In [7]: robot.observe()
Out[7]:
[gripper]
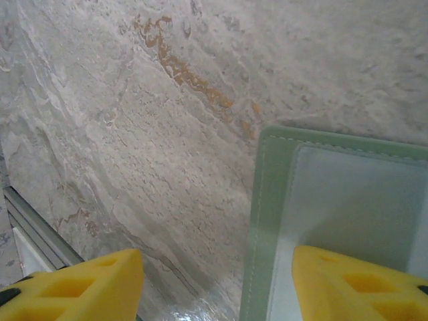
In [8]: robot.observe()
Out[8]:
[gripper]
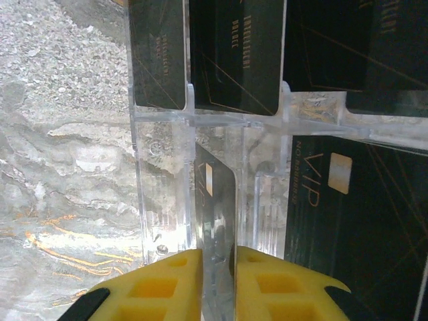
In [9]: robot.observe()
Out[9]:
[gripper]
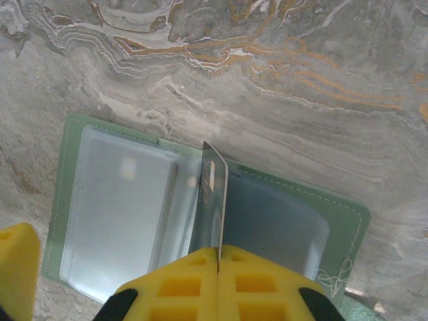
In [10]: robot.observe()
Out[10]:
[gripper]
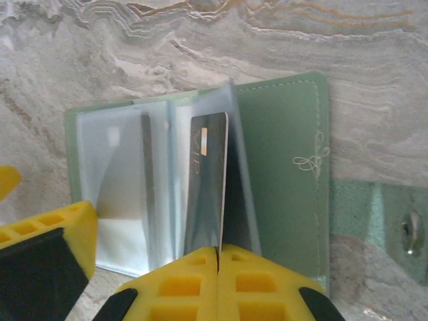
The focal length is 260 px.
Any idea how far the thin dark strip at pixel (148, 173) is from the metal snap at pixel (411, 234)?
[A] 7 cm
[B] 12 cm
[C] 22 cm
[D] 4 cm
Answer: B
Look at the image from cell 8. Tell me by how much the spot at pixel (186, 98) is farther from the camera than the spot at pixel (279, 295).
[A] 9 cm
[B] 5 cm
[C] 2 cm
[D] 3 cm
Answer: D
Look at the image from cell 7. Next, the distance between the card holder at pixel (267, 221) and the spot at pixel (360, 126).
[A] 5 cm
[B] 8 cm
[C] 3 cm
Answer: A
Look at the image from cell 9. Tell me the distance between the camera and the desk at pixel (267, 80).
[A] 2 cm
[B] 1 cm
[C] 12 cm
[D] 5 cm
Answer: C
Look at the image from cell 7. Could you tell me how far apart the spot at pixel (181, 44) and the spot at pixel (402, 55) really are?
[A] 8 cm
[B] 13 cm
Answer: A
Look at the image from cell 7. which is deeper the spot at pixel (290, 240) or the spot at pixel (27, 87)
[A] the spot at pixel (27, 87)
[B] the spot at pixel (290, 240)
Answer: A
